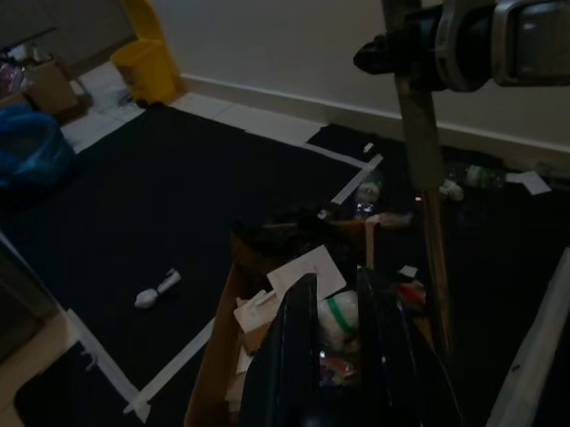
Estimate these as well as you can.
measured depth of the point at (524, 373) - 0.646 meters.
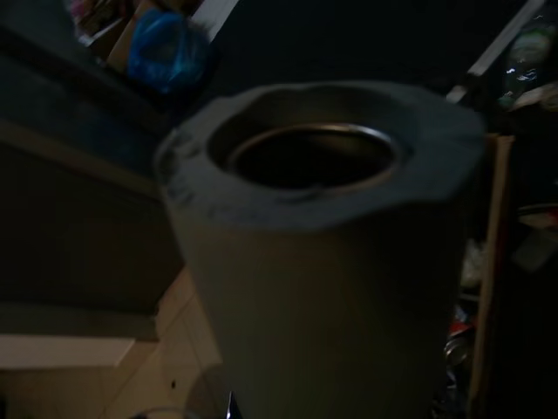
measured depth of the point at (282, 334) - 0.065 meters.
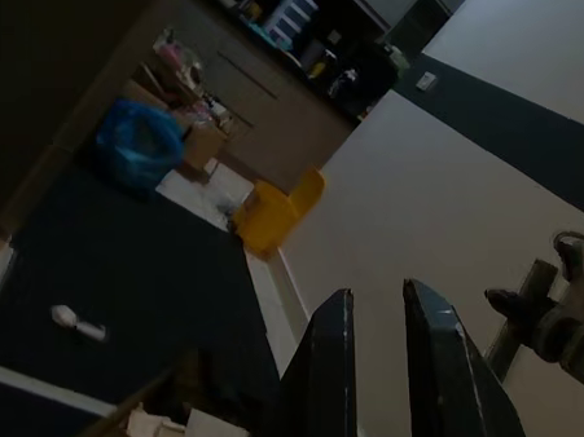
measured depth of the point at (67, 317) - 1.102 meters.
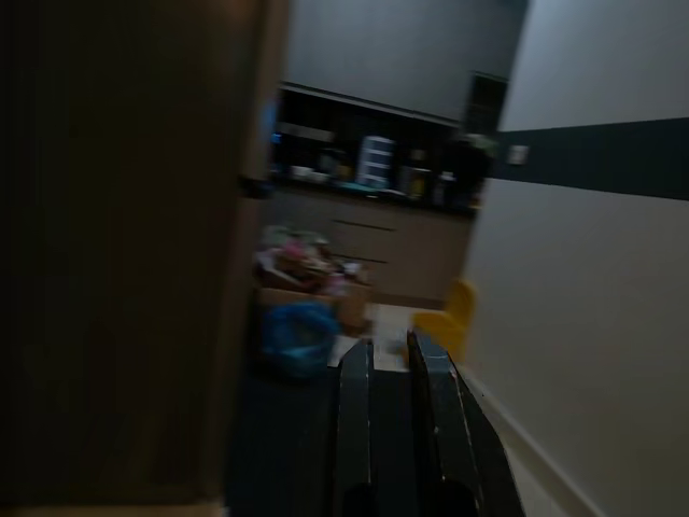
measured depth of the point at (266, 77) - 0.814 meters.
